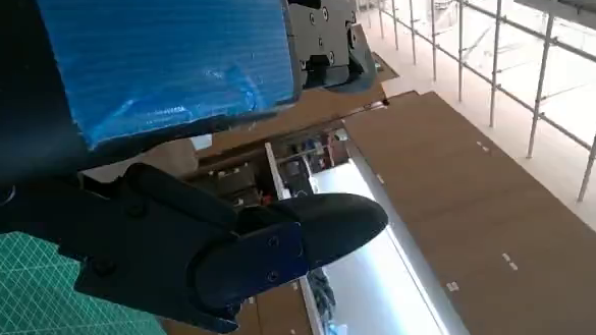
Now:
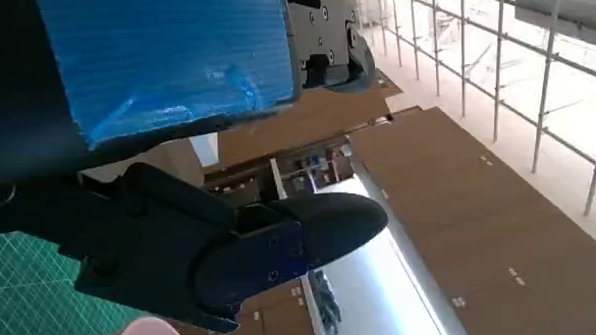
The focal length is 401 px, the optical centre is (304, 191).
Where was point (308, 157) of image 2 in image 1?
[303, 142]
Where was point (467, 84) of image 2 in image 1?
[464, 68]
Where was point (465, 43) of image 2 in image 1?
[463, 26]
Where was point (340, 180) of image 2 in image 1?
[336, 165]
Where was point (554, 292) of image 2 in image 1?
[547, 277]
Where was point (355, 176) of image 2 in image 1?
[350, 161]
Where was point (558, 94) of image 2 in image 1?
[556, 79]
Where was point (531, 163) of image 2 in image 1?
[527, 148]
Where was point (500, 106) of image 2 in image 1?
[497, 91]
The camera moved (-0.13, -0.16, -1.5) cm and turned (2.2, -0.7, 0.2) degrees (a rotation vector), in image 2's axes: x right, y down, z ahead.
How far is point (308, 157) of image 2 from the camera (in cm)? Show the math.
Match in image 1: (303, 142)
Lens distortion: small
With the camera's turn undone = (303, 142) rotated by (-2.2, 0.7, -0.2) degrees = (308, 158)
Shift in y = 158 - 157 = 1 px, too small to triangulate
Estimated depth ~ 351.6 cm
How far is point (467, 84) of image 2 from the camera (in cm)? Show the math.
Match in image 1: (464, 68)
Lens distortion: small
With the camera's turn undone = (464, 68) rotated by (-2.2, 0.7, -0.2) degrees = (468, 84)
Shift in x = 468 - 467 = 1 px, too small to triangulate
Estimated depth ~ 388.8 cm
